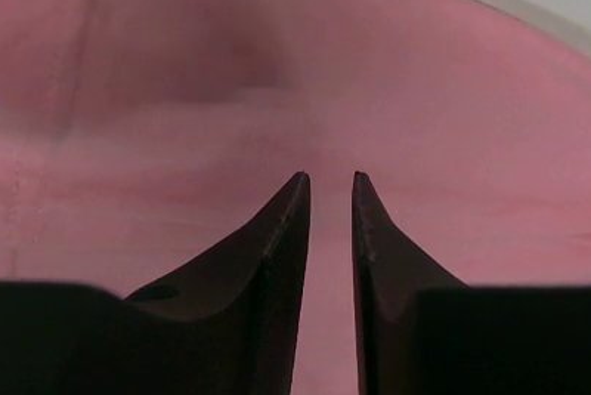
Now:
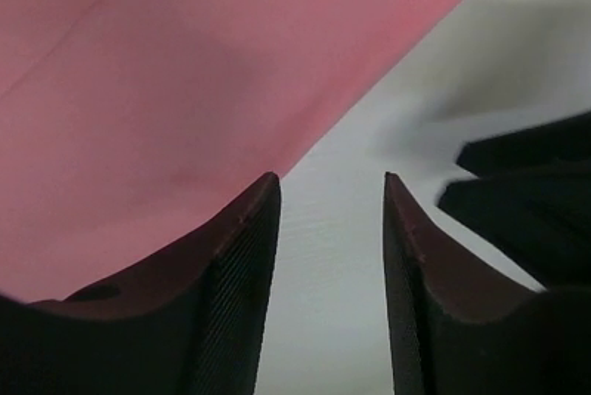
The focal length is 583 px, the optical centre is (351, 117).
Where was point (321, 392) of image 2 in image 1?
out of view
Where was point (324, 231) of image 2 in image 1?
hidden
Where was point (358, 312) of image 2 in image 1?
out of view
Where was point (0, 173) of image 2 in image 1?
hidden
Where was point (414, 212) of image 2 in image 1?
on the gripper
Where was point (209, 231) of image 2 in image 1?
on the gripper
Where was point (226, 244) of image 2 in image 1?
on the gripper
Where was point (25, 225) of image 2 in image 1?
hidden
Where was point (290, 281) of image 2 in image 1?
out of view
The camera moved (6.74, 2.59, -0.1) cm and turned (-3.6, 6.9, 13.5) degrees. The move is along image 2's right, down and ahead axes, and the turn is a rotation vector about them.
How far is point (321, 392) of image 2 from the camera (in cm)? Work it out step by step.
Same point in image 1: out of view, so can't triangulate
Estimated depth ≈ 34.8 cm
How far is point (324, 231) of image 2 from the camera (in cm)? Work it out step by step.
Same point in image 1: hidden, so can't triangulate
Estimated depth ≈ 29.4 cm
